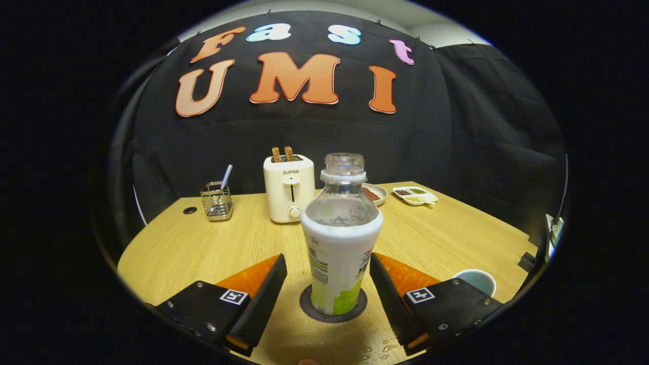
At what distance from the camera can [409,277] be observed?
0.09m

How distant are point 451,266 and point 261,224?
456 millimetres

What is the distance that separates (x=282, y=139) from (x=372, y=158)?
0.41m

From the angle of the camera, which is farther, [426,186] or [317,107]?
[426,186]

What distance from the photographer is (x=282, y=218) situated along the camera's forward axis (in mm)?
386

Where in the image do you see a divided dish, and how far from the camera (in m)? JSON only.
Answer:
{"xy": [416, 195], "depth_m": 0.563}

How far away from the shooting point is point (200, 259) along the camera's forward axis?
0.23 m

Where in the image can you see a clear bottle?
[338,243]

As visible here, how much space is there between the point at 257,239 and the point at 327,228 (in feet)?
0.96

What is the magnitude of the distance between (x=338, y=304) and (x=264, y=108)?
2.188 feet

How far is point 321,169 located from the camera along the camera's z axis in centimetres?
67.2

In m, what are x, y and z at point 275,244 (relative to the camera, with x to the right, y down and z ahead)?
(-0.111, 0.133, 0.318)

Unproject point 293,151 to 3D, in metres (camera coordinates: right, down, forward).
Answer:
(-0.133, -0.164, 0.612)

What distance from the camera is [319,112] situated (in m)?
0.59

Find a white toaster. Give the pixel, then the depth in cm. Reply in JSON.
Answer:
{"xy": [289, 189], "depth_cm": 37.2}

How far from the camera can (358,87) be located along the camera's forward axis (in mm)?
609

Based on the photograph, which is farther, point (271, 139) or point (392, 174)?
point (392, 174)

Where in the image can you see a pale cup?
(476,280)

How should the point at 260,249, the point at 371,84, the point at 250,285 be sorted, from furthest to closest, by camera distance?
the point at 371,84, the point at 260,249, the point at 250,285

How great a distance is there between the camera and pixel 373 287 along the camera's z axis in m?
0.22

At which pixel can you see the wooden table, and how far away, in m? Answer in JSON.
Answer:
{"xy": [202, 243], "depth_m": 0.281}

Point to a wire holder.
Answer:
(216, 201)

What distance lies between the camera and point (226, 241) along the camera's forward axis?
0.998 feet
